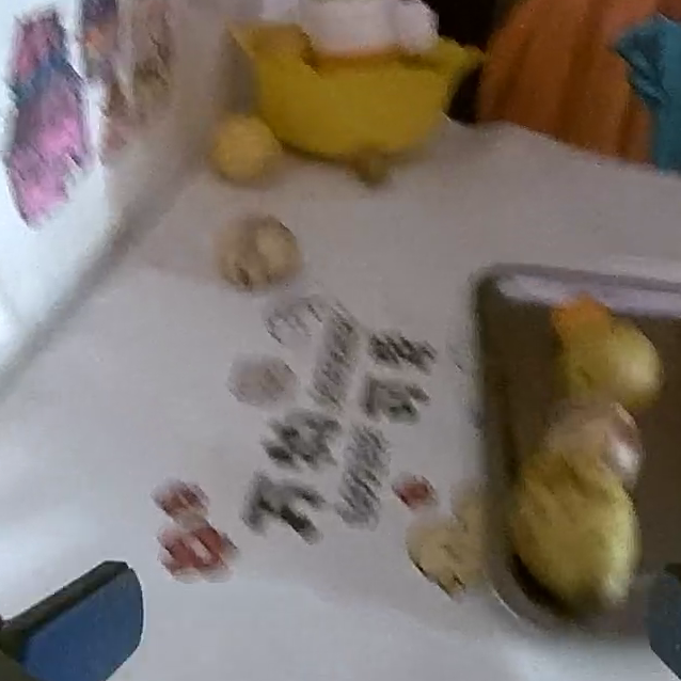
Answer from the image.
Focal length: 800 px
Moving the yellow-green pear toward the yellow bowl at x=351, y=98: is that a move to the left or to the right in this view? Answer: left
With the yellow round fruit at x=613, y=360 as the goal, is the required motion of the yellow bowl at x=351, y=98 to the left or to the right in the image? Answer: right
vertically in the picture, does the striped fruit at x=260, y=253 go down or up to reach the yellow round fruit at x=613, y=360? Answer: down
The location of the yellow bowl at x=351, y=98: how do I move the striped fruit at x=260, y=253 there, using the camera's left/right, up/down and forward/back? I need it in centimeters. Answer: 4.8 to the right, 15.1 up, 13.8 forward
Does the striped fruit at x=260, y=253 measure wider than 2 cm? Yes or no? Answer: yes
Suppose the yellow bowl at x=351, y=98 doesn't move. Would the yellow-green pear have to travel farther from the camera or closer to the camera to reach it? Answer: farther
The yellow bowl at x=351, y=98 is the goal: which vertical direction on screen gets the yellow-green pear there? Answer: up
